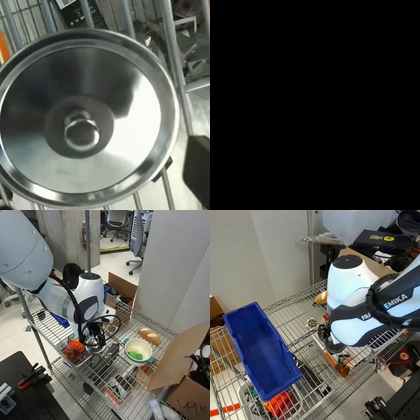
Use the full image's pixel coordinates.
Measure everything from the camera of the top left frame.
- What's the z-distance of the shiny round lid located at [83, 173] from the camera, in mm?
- 217 mm
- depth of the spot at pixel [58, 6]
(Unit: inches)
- 25.6 in
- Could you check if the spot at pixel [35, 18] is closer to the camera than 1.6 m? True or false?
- True
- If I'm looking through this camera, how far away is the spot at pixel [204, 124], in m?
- 0.760 m
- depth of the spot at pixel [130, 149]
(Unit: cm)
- 21.6 cm
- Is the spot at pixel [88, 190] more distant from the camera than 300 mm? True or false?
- False
